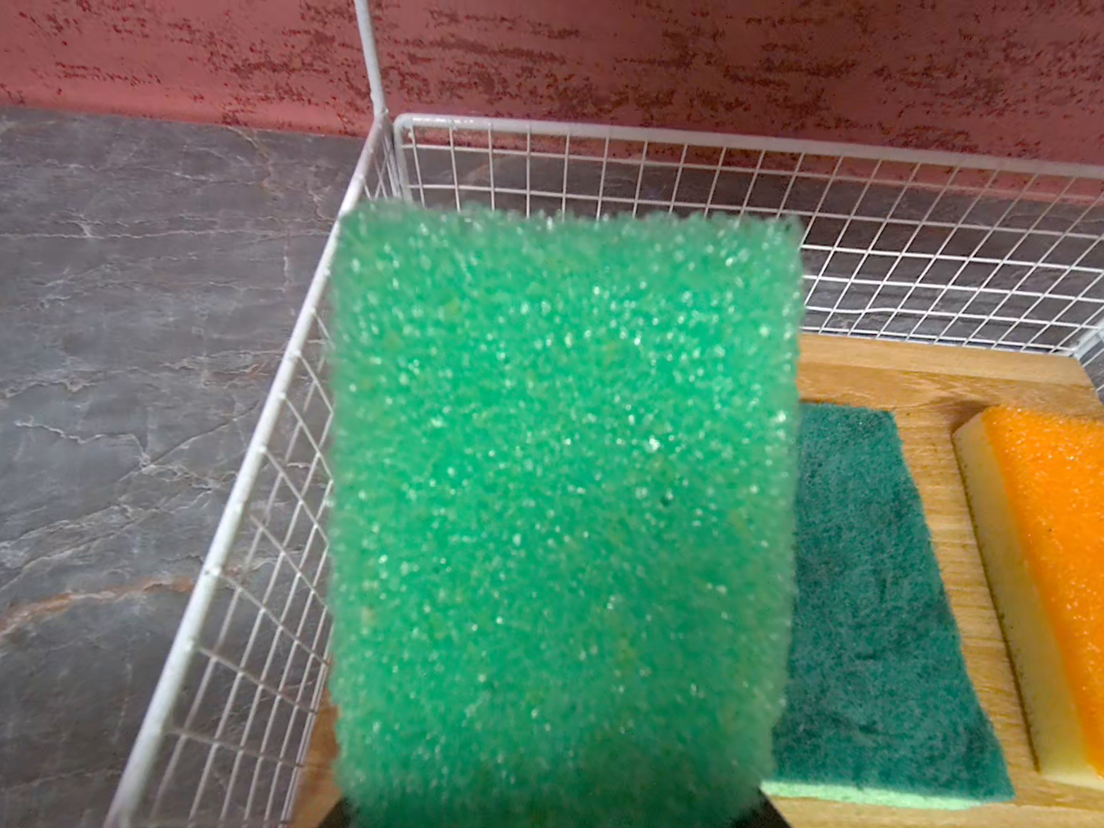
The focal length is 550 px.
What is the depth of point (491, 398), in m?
0.076
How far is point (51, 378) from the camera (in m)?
0.226
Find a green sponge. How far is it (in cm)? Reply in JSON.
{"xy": [885, 735], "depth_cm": 14.0}
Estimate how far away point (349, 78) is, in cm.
32.0
